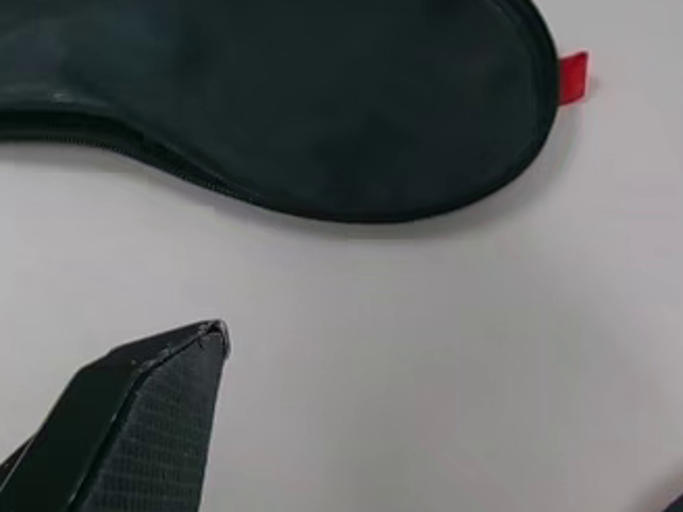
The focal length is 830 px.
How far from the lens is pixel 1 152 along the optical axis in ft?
0.903

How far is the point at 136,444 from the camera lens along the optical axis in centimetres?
7.6

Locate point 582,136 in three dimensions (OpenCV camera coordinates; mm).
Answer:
(87, -43, 292)

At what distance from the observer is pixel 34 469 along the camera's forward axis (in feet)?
0.228

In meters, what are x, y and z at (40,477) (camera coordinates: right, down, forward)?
(-0.024, 0.018, 0.068)

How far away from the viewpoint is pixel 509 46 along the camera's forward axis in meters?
0.302

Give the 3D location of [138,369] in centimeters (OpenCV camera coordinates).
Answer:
(-2.0, 1.1, 8.2)

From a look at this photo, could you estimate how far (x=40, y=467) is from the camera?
2.74 inches

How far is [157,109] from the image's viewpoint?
0.905ft

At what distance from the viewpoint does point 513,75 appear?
296 millimetres

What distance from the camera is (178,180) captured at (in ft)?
0.893

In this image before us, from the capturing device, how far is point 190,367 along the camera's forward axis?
91 millimetres
